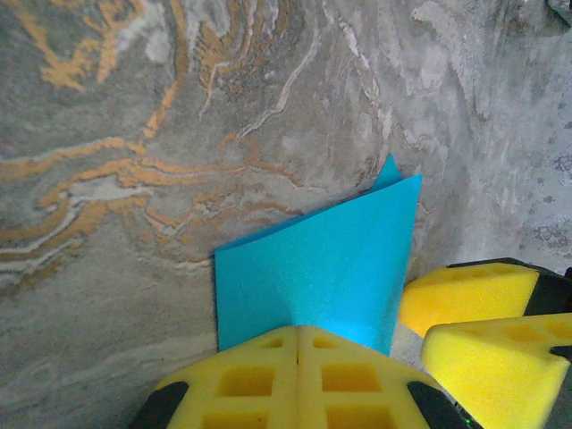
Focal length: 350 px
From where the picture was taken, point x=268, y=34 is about 2.5 inches away.
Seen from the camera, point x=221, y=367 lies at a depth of 2.7 inches.
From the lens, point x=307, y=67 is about 2.9 inches away.
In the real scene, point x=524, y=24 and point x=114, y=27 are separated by 9.8 inches, point to point.
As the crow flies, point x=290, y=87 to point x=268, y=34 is 0.4 inches.
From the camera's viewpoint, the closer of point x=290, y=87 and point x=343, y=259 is point x=290, y=87.
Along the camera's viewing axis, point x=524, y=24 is 8.2 inches out.
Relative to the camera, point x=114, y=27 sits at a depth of 1.8 inches.
